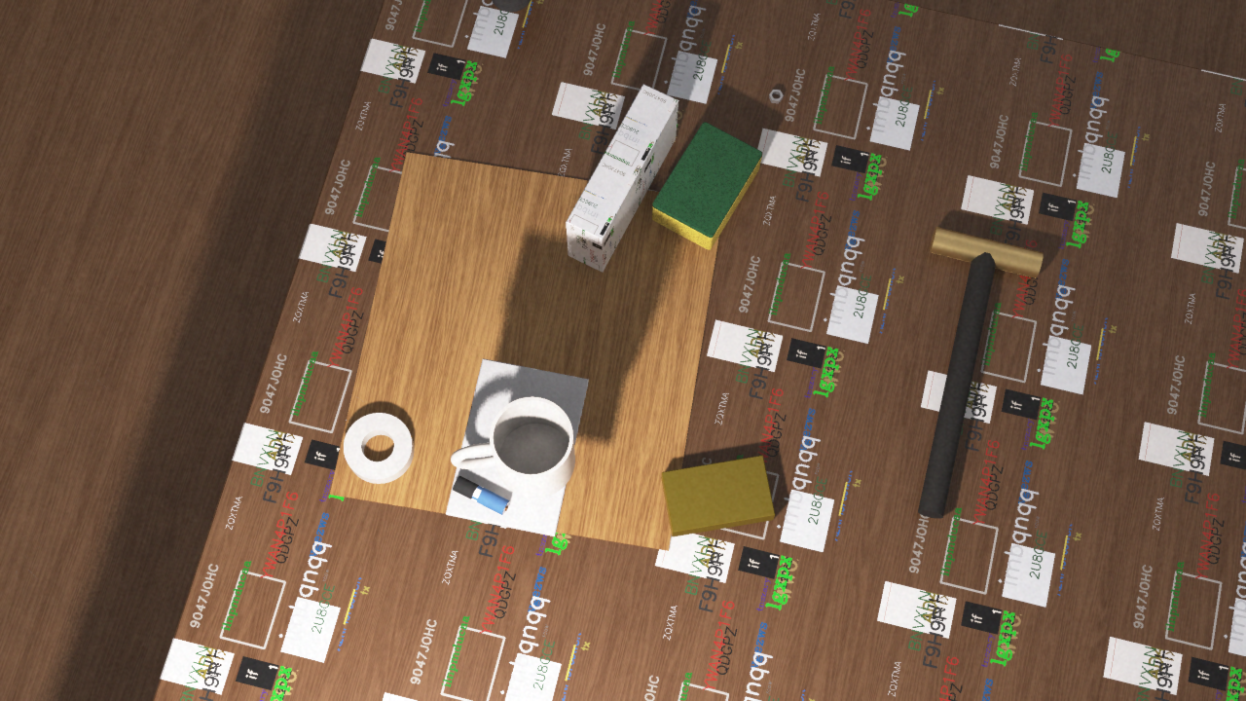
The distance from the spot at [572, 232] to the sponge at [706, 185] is 0.15 m.
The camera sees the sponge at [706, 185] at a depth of 1.70 m.
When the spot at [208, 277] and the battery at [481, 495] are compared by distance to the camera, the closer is the battery at [481, 495].
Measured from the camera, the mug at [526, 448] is 1.49 m away.
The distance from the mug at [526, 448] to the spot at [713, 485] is 0.22 m.
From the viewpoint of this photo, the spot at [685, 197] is 1.69 m away.
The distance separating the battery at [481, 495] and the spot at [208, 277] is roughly 1.05 m.
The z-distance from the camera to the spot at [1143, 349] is 1.69 m.
